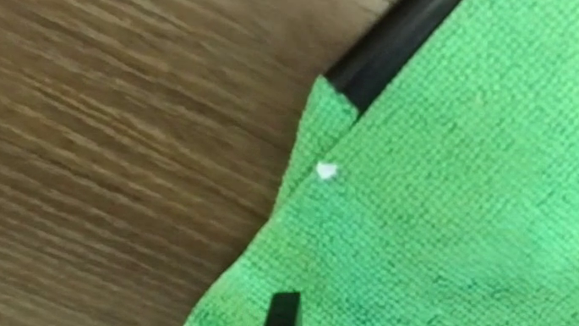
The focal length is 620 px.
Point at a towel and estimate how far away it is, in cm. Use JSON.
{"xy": [467, 236], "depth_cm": 17.9}
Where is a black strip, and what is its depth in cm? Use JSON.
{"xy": [370, 64], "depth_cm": 16.3}
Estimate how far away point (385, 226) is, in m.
0.175
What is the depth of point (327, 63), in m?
0.168
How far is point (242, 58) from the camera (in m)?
0.166
